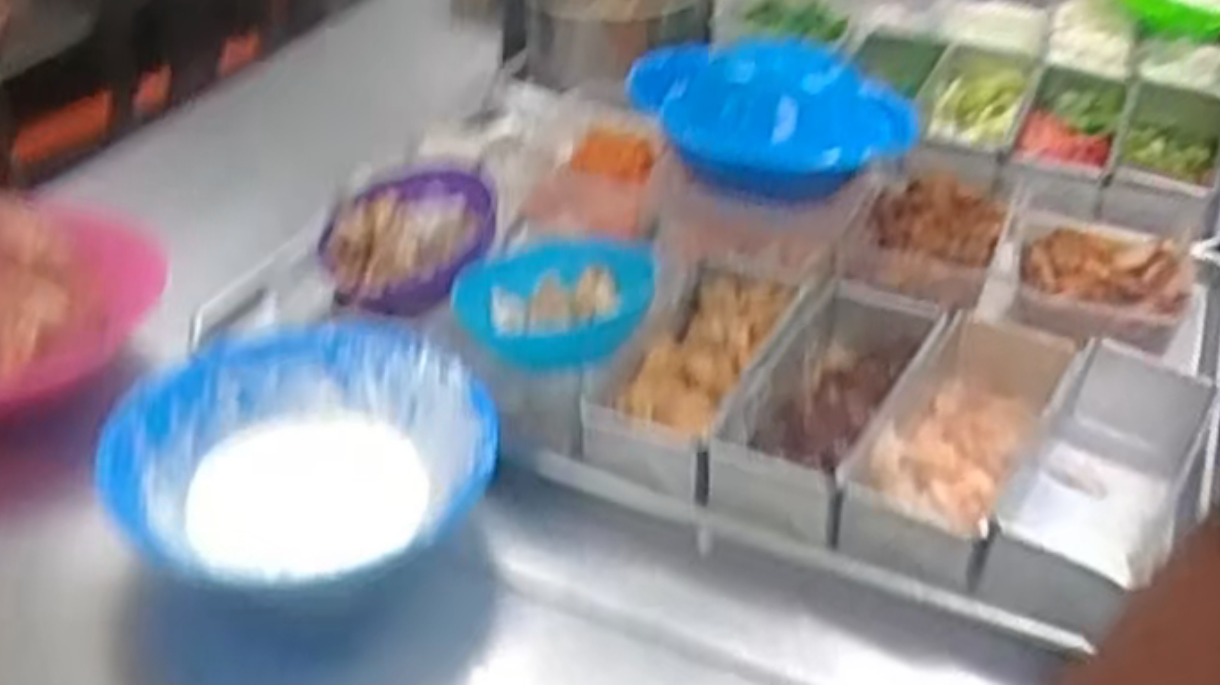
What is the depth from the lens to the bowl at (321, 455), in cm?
78.0
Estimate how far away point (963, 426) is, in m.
0.800
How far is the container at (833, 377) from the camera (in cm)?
86.4
